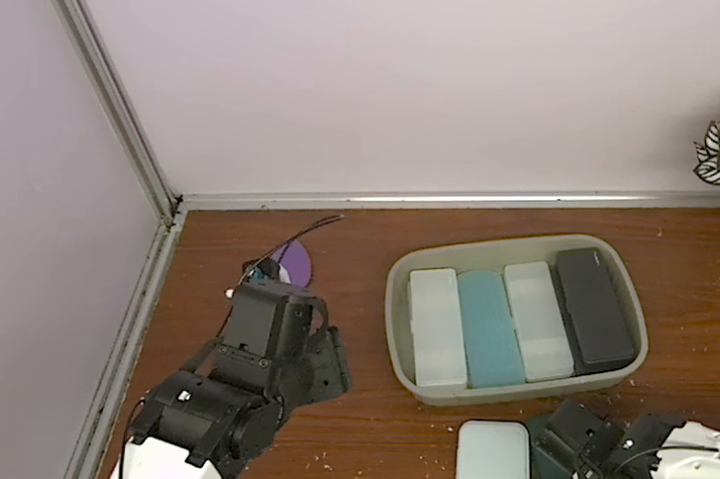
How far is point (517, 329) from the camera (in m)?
1.043
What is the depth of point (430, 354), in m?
0.982
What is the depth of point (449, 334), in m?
1.004
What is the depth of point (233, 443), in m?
0.516
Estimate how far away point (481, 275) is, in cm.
109.8
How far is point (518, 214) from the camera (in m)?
1.224
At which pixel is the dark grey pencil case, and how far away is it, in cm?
(599, 332), 101.0 cm
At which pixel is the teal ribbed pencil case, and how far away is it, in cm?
(491, 342), 103.5 cm
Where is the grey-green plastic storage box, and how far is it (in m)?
(536, 314), 1.056 m
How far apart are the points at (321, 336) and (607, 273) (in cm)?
52.3
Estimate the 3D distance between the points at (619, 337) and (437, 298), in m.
0.266
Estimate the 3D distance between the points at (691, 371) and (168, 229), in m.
0.893
